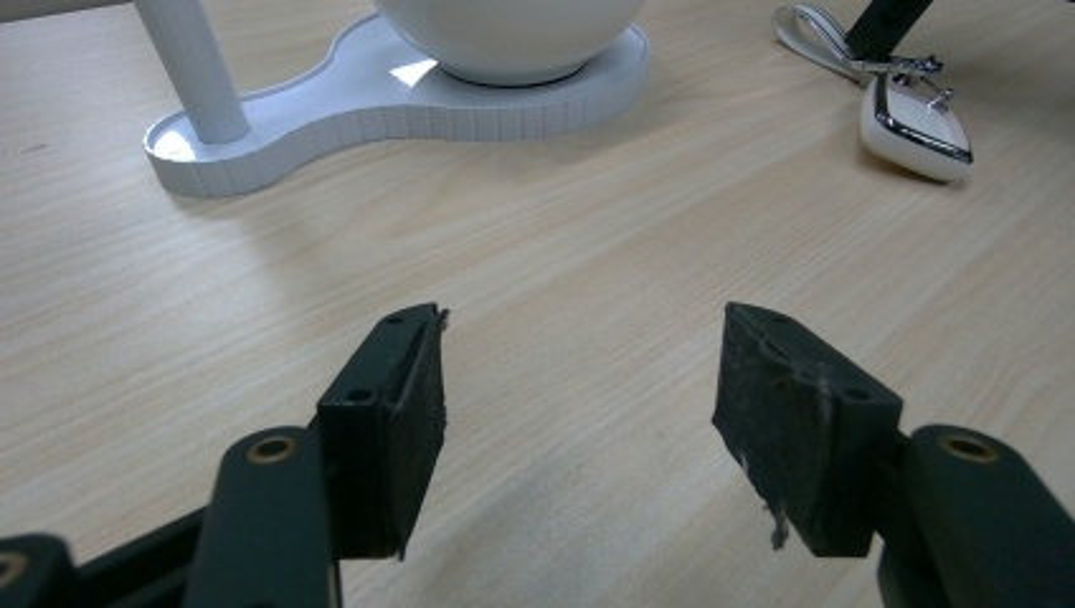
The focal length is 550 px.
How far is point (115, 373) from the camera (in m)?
0.152
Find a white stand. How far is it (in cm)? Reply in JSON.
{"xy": [373, 95], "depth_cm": 24.5}
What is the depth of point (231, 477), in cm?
6.2
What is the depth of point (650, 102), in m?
0.274
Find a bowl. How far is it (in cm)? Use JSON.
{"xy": [505, 44], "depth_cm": 21.7}
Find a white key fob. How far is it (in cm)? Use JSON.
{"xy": [911, 133], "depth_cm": 22.2}
